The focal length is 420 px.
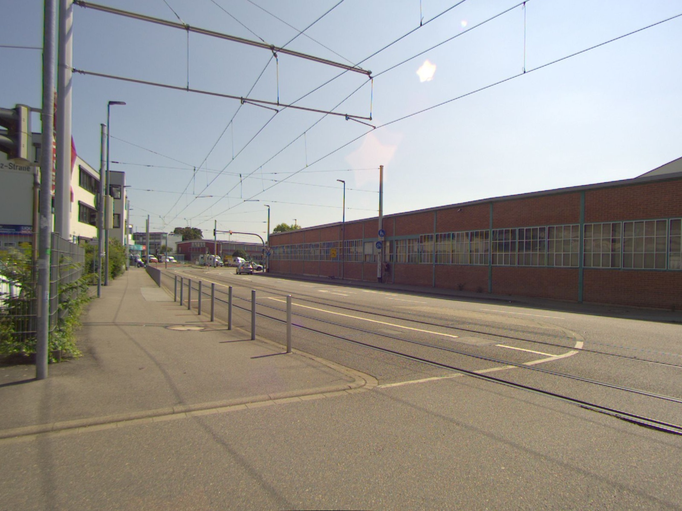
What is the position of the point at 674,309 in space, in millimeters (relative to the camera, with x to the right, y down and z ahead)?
(12747, 1982, 16372)

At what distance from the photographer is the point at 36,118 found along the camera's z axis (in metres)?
4.59

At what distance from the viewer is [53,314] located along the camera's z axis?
5.99 meters

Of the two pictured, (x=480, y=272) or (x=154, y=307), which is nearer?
(x=154, y=307)

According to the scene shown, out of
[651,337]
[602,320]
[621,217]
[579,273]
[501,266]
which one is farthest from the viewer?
[501,266]

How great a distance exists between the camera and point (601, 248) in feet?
62.9

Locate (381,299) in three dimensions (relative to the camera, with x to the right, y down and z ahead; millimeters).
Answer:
(1616, 1711, 16801)

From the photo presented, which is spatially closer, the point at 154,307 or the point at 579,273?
the point at 154,307

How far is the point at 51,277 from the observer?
5.72 meters

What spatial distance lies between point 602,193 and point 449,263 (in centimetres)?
988

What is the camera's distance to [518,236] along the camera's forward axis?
23.3 m

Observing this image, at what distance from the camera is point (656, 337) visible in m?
9.20

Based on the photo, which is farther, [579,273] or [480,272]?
[480,272]

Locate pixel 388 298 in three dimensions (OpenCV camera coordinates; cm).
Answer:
(208, 181, 1853)

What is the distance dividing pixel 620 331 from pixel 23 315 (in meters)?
11.5

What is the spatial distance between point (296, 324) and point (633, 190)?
16454mm

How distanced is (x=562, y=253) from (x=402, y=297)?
858cm

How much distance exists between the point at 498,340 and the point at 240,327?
5.38 metres

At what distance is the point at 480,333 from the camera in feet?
29.1

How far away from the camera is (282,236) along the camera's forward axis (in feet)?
191

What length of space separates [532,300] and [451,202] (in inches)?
349

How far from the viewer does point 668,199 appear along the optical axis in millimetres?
17134

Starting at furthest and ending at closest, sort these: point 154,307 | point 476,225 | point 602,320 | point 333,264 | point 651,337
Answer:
point 333,264, point 476,225, point 602,320, point 154,307, point 651,337
